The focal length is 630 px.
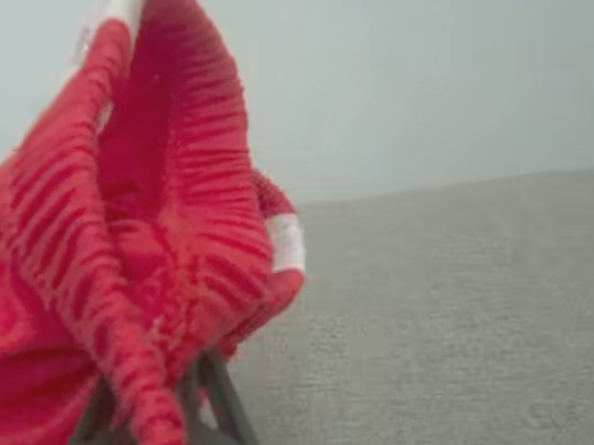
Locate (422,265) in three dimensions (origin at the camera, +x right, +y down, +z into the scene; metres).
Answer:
(0.048, 0.017, 0.259)

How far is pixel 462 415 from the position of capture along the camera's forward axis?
196 millimetres

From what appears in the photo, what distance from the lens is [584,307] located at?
0.24m

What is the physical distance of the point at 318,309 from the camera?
0.23 metres

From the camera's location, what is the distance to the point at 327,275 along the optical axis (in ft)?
0.82

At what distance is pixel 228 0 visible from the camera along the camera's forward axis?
38.2 centimetres

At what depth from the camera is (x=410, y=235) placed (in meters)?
0.28

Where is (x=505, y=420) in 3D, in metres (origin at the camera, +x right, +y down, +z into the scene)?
(0.061, 0.059, 0.195)

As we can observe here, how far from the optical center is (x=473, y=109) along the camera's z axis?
40.5 centimetres

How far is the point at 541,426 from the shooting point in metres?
0.19

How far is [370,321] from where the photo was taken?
22.9cm
